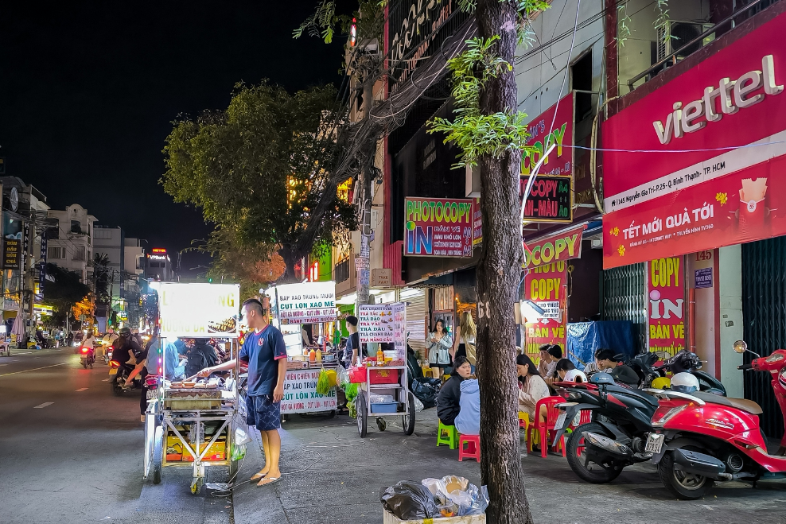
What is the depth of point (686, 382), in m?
6.699
